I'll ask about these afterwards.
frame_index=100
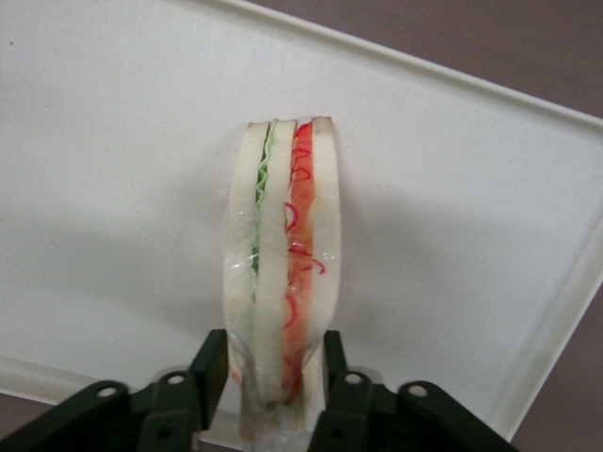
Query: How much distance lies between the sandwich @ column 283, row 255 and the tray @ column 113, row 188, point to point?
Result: approximately 124 millimeters
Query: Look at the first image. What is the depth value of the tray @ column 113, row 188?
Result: approximately 212 millimeters
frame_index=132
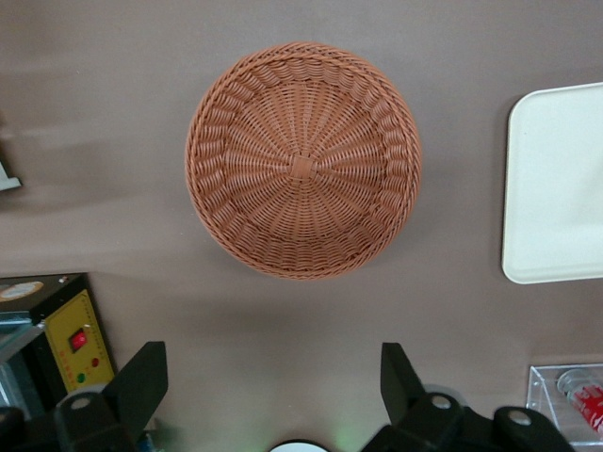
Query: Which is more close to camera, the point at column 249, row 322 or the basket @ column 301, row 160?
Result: the basket @ column 301, row 160
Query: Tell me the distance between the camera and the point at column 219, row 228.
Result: approximately 490 millimeters
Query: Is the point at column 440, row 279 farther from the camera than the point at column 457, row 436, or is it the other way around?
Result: the point at column 440, row 279
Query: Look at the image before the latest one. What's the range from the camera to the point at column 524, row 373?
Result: approximately 242 millimeters
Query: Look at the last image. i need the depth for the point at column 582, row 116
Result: approximately 459 millimeters
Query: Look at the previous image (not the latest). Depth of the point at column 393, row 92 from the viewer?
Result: approximately 196 millimeters
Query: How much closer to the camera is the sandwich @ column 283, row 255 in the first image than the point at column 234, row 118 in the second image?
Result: 323 millimeters
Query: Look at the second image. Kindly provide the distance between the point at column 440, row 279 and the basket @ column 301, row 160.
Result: approximately 271 millimeters
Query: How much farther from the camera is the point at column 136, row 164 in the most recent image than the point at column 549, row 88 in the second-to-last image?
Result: 324 millimeters
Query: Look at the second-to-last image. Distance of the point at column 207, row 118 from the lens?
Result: approximately 201 millimeters
